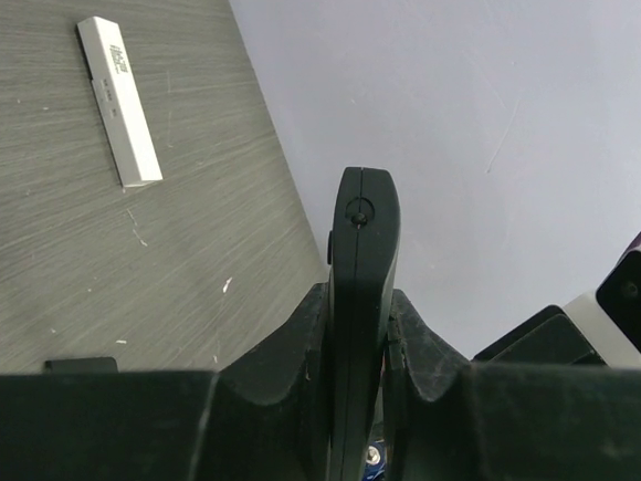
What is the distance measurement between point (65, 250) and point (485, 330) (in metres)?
0.677

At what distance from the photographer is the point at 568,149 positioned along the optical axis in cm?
70.2

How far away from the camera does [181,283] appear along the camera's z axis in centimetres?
49.7

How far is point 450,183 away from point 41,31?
0.572m

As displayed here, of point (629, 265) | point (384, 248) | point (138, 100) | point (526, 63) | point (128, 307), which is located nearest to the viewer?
point (384, 248)

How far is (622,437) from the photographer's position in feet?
0.097

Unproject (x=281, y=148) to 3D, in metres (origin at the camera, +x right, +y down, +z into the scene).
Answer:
(-0.063, -0.152, 0.797)

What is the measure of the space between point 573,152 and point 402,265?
1.085ft

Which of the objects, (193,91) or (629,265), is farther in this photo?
(193,91)

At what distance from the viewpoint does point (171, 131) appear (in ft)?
1.768

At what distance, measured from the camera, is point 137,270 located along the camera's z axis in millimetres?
449

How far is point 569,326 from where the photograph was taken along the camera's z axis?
0.690 ft

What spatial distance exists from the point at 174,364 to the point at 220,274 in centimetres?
12.8

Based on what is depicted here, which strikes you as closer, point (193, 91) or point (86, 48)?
point (86, 48)

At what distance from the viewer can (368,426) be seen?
12.3cm

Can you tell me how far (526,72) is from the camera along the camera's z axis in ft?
2.240

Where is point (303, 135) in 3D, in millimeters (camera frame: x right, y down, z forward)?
(-27, -175, 798)
